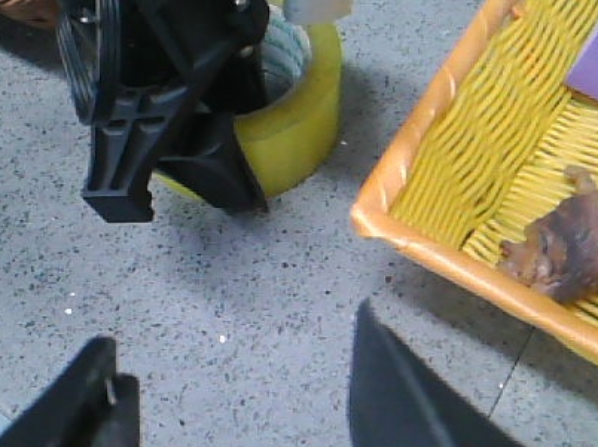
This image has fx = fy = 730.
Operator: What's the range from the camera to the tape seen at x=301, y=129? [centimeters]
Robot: 33.4 centimeters
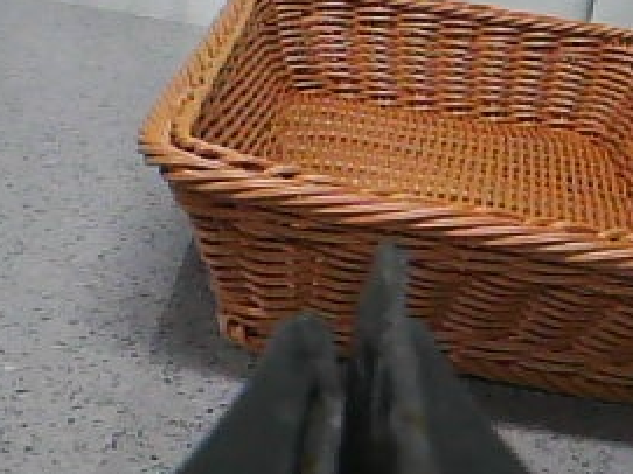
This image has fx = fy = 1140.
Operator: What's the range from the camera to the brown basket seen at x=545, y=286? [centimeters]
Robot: 32.4 centimeters
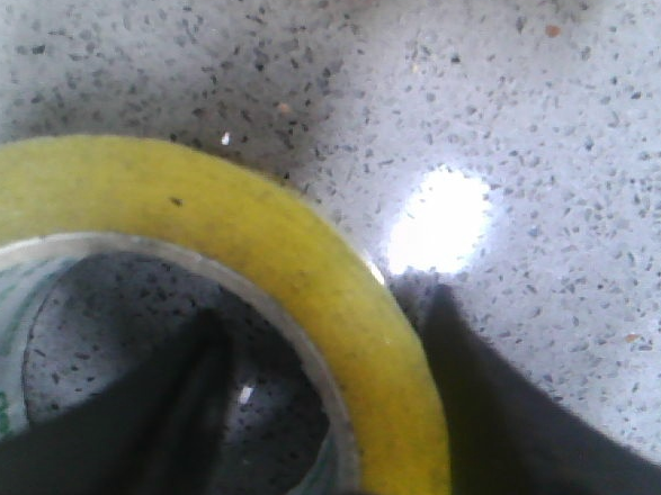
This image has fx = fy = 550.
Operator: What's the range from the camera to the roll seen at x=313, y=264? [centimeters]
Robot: 8.5 centimeters
